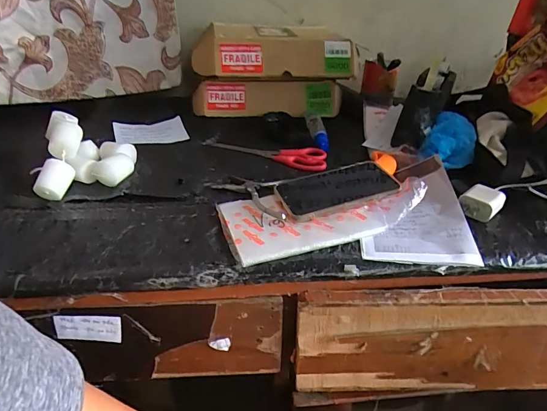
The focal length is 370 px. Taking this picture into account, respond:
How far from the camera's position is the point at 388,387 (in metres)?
0.45

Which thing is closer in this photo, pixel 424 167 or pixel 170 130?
pixel 424 167

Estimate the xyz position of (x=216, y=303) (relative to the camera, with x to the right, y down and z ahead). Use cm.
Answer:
(-6.2, 10.7, 40.5)

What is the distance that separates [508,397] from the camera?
1.820 ft

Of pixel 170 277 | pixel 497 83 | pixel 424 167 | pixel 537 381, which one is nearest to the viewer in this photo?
pixel 170 277

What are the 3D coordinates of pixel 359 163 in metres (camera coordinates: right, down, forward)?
(0.125, -0.061, 0.539)

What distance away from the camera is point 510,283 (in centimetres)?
43.3

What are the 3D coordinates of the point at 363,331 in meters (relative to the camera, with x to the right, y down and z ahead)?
(0.100, 0.140, 0.414)

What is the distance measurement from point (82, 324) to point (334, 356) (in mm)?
281

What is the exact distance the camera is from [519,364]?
1.417 ft

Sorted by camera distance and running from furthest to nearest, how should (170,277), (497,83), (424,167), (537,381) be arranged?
(497,83)
(424,167)
(537,381)
(170,277)

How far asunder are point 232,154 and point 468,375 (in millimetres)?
448

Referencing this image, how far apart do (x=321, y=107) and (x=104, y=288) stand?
548mm

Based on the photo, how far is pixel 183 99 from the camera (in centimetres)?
77.1

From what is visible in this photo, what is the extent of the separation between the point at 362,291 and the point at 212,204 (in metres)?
0.22

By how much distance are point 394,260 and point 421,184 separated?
130 millimetres

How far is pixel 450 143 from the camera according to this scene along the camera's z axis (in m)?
0.55

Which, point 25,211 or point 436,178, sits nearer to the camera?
point 25,211

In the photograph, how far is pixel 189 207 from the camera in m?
0.49

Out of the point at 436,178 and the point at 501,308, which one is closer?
the point at 501,308

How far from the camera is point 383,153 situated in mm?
595

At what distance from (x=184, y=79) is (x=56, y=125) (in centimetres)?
31.2

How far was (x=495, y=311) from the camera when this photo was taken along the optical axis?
0.40 metres
